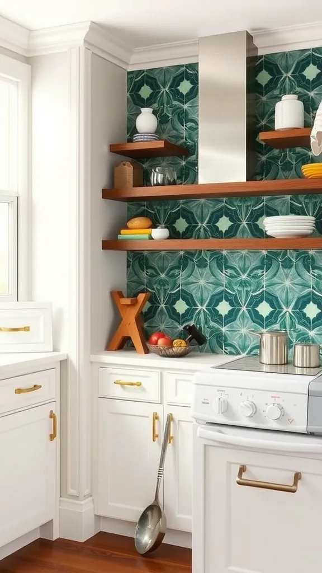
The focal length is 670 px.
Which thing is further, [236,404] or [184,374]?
[184,374]

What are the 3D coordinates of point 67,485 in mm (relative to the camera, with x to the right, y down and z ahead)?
(-462, 987, 3334)

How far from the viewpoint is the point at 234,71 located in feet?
10.6

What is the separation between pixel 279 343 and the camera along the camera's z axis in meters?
2.90

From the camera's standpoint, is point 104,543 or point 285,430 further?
point 104,543

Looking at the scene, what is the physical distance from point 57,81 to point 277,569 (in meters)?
2.44

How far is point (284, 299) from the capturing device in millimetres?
3326

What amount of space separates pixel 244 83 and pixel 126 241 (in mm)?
956

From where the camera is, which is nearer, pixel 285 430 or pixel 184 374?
pixel 285 430

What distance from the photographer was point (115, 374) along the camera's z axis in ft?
10.9

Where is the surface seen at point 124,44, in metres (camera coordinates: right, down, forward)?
(-0.19, -1.26, 3.49)

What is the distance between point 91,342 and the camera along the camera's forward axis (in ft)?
11.1

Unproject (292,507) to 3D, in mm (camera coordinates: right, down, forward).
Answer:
(502, 843, 2561)

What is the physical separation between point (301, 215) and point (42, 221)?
4.22 ft

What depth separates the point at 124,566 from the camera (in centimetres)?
303

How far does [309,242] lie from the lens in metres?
3.01

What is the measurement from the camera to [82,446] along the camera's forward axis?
10.9ft

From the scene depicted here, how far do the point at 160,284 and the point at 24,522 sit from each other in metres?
1.37

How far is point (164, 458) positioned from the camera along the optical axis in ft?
10.3

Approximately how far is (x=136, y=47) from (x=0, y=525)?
2.45 meters

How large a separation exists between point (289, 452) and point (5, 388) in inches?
49.0
